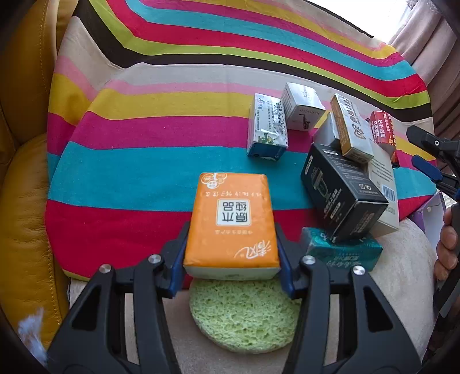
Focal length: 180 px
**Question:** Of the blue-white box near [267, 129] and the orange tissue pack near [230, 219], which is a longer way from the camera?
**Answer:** the blue-white box

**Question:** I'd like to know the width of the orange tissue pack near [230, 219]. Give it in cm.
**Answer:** 5 centimeters

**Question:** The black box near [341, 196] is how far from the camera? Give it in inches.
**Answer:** 4 inches

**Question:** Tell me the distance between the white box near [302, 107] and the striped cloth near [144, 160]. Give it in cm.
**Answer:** 17 centimeters

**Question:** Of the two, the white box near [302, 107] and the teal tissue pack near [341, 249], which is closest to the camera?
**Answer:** the teal tissue pack

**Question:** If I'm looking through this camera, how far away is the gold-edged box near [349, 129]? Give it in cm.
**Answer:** 13 centimeters

